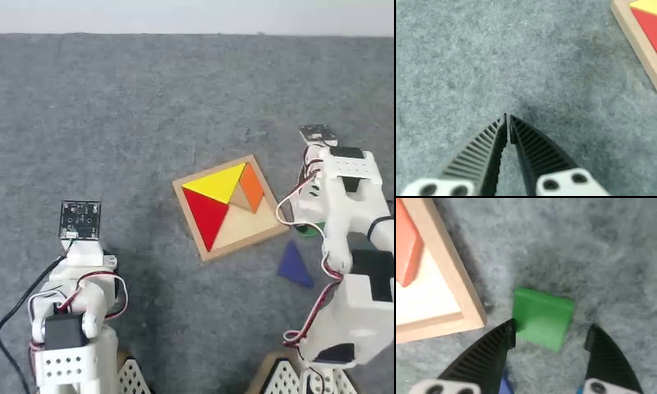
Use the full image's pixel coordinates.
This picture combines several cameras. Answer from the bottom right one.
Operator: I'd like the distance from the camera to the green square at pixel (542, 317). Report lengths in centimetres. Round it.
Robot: 11 cm from the camera.
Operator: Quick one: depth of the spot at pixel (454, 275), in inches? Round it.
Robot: 4 in.
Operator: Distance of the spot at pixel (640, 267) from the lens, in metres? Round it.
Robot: 0.10 m, roughly.
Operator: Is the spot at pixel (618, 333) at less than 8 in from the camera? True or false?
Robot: True.
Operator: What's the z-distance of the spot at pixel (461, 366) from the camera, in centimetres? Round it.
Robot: 8 cm or so.
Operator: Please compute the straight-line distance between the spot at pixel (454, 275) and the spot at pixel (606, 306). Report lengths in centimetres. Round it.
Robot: It comes to 9 cm.
